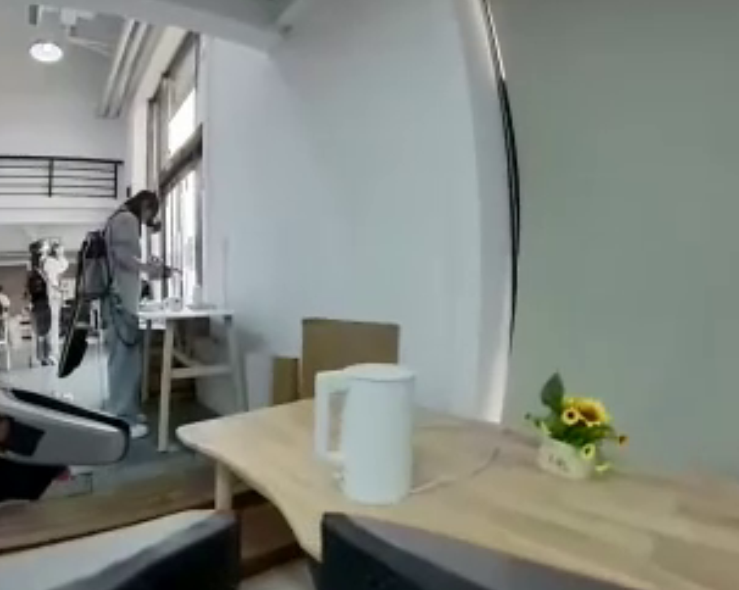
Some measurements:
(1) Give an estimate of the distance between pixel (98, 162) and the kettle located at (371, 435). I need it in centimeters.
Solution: 739
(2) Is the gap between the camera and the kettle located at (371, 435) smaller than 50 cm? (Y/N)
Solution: N
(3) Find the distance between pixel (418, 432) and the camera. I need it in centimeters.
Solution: 101
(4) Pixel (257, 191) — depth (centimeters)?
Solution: 224
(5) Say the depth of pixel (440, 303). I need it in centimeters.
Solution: 134
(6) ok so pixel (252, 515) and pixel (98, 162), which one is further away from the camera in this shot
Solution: pixel (98, 162)
